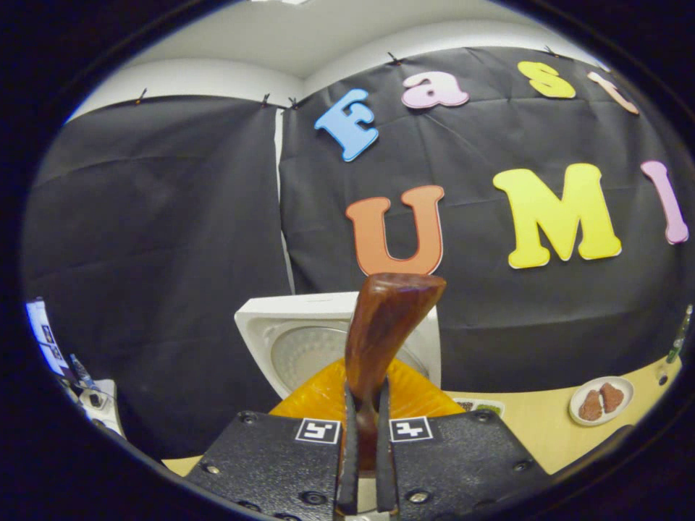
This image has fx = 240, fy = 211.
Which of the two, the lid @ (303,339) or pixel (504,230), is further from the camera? pixel (504,230)
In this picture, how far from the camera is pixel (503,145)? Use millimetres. 488 mm
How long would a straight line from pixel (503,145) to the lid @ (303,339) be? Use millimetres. 751 mm
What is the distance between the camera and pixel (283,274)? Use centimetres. 84.9 cm
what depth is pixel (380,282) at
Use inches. 3.3 in
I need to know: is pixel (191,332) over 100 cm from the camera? no
